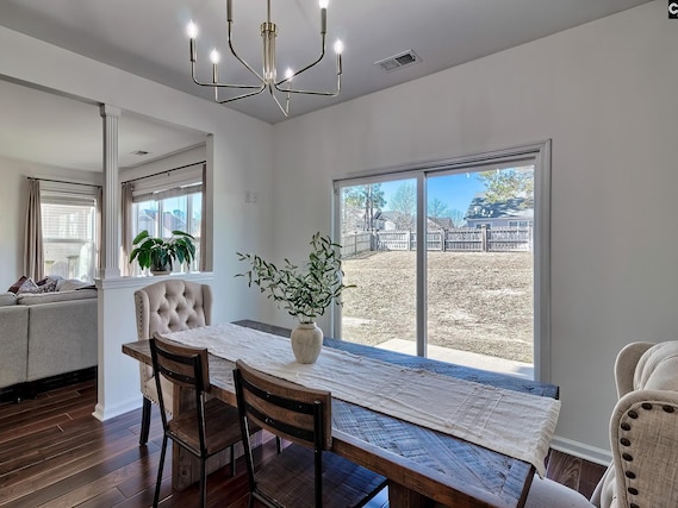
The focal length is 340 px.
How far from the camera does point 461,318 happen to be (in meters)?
2.86

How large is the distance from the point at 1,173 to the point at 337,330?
5941 mm

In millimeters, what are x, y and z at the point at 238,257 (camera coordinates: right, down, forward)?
(-1105, 40, 3702)

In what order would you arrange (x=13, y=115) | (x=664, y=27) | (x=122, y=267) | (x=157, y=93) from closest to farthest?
(x=664, y=27) < (x=157, y=93) < (x=13, y=115) < (x=122, y=267)

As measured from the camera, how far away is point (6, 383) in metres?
2.73

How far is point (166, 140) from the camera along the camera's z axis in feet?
14.6

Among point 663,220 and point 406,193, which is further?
point 406,193

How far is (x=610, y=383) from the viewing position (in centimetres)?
222

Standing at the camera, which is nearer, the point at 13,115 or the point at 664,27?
the point at 664,27

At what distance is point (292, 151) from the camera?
12.8 ft

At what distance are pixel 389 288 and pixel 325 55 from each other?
80.3 inches

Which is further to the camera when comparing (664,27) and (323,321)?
(323,321)

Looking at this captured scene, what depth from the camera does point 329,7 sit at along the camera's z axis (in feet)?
6.86

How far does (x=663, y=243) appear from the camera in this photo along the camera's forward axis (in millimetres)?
2086

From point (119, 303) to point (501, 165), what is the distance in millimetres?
3247

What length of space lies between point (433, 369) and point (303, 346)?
644 millimetres

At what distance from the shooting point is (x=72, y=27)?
2.18m

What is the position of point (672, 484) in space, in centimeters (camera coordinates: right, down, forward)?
(60, 42, 65)

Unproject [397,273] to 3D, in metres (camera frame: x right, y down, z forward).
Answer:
(0.54, 0.18, 3.22)

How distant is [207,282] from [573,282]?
3086 mm

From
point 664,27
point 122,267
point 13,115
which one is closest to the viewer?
point 664,27

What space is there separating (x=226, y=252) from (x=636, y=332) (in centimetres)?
337

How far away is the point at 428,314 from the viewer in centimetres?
303
